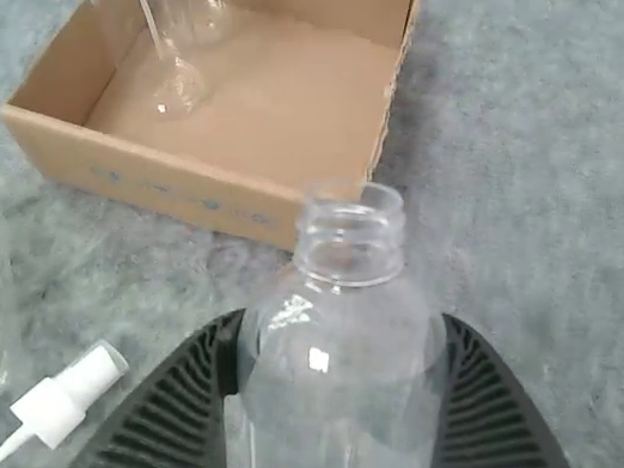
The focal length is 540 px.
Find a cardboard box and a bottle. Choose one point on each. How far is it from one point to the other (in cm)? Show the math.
Cardboard box: at (297, 114), depth ≈ 31.3 cm
Bottle: at (341, 358), depth ≈ 11.8 cm
Difference in the image plane ≈ 10.3 cm
Depth difference = 31.3 − 11.8 = 19.5 cm
Distance = √(difference in the image plane² + depth difference²) = √(10.3² + 19.5²) = 22.1 cm
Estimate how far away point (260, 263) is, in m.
0.268
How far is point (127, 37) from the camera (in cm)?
31.3
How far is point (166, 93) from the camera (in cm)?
31.4
